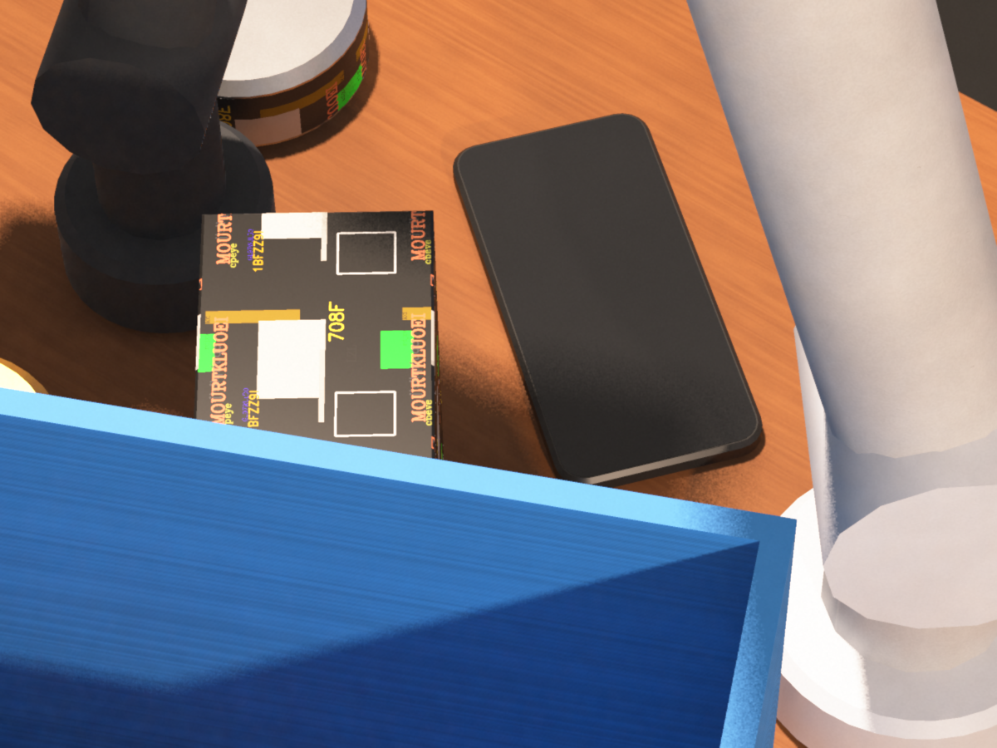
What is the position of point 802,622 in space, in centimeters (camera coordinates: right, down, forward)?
(9.2, 7.5, 109.2)

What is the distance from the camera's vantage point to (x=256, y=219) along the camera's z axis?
102.6cm

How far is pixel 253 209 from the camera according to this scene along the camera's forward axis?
1.184m

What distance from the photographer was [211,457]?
0.911 m

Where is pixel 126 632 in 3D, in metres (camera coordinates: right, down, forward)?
(-0.102, 0.071, 0.993)

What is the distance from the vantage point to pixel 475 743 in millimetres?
1004

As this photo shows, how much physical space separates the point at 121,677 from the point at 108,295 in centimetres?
20.4

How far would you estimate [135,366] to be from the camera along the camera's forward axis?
1192 mm

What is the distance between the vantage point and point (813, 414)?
102.6 cm

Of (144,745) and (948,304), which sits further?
(144,745)

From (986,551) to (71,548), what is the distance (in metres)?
0.253

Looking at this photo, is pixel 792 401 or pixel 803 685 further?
pixel 792 401

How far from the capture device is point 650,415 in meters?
1.168

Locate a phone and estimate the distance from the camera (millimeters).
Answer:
(606, 302), 1194 millimeters

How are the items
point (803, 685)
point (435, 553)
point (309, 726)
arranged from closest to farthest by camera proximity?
1. point (435, 553)
2. point (309, 726)
3. point (803, 685)

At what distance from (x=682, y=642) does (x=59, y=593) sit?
0.174 meters

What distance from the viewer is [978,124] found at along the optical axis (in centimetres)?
124.6

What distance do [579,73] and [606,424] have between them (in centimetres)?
15.4
